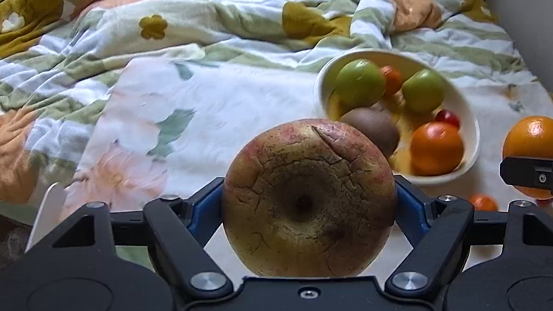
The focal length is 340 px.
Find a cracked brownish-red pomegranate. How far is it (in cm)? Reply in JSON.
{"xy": [310, 191], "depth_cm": 11.1}
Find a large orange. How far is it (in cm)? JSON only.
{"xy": [435, 148], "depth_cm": 30.9}
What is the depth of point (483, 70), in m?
0.827
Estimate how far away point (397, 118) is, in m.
0.381
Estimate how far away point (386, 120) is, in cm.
32.1
